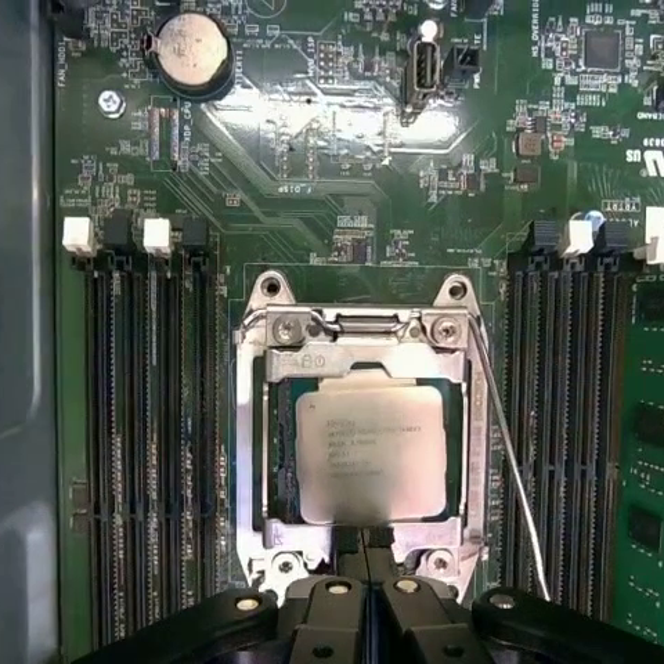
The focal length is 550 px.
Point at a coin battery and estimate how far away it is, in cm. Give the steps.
Position in the image: (194, 51)
Opposite edges: (164, 83), (224, 30)
Size in pixels = sqrt((224 - 164)^2 + (83 - 30)^2) = 80 px
True size: about 2.2 cm
Distance from the camera = focal length * true size / size in pixels = 550 * 2.2 / 80 = 15.1 cm
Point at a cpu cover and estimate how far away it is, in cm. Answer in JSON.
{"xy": [364, 352], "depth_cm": 15.8}
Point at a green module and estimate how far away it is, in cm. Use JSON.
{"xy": [656, 457], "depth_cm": 15.2}
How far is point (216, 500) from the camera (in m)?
0.163
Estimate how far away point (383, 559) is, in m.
0.137
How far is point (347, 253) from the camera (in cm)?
16.4
